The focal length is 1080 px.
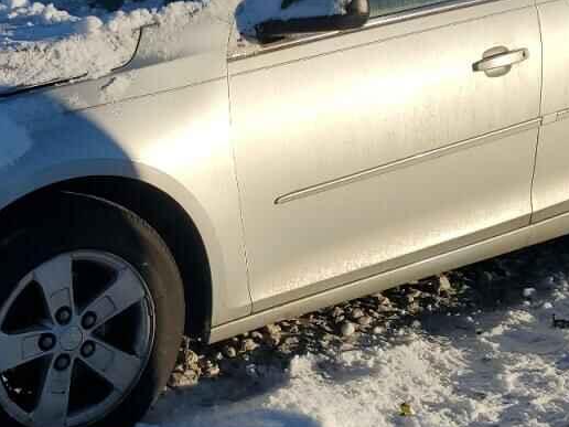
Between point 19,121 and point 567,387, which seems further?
point 567,387

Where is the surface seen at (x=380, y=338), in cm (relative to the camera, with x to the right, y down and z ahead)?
(34, 45, 392)

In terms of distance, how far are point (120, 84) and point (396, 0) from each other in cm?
107

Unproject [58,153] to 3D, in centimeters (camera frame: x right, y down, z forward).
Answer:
(-60, -16, 282)

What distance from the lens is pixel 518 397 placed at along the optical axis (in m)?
3.49

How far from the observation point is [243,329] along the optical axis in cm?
336

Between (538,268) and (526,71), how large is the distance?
112 cm

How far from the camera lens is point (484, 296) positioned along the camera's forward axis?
4328 mm

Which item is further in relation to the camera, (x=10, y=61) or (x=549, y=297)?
(x=549, y=297)

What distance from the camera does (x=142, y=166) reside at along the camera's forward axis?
9.71ft

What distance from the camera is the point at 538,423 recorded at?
10.9 feet

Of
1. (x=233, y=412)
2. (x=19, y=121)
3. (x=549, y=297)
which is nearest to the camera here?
(x=19, y=121)

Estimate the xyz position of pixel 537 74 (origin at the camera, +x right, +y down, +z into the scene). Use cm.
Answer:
(86, -48, 381)

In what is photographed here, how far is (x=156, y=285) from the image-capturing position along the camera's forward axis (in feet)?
9.93

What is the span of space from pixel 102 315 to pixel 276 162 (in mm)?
702

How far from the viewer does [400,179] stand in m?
3.53

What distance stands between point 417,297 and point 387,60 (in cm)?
118

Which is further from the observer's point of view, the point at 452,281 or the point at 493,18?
the point at 452,281

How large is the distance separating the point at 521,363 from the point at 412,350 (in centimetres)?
36

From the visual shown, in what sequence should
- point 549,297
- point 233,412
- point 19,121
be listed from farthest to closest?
point 549,297 > point 233,412 > point 19,121

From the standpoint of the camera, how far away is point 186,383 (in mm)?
3528

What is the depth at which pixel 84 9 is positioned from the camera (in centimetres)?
347

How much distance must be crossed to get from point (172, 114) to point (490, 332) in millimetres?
1589
